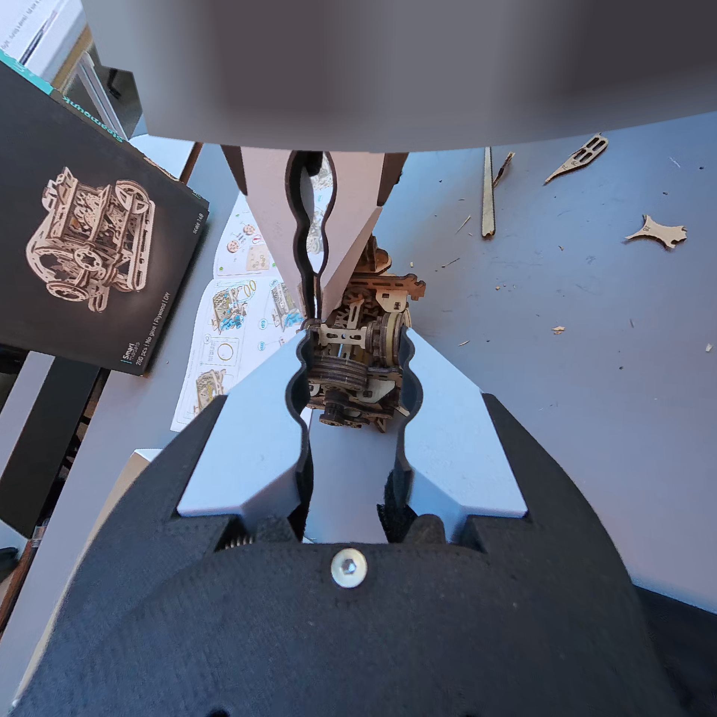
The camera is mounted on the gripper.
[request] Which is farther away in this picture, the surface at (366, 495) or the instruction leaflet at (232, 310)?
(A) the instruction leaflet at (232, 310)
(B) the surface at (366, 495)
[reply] A
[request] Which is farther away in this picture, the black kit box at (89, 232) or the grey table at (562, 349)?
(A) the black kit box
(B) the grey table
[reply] A
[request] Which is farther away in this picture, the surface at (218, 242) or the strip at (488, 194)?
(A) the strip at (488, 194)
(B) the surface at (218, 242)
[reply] B
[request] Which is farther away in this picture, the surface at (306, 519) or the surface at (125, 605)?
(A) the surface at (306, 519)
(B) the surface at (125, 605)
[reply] A
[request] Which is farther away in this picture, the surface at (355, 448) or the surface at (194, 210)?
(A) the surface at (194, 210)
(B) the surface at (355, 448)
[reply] A
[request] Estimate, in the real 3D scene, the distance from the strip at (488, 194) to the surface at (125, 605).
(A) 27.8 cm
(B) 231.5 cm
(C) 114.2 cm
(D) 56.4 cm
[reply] A
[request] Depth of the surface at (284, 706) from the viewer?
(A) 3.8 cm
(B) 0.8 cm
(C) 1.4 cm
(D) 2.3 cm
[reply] A
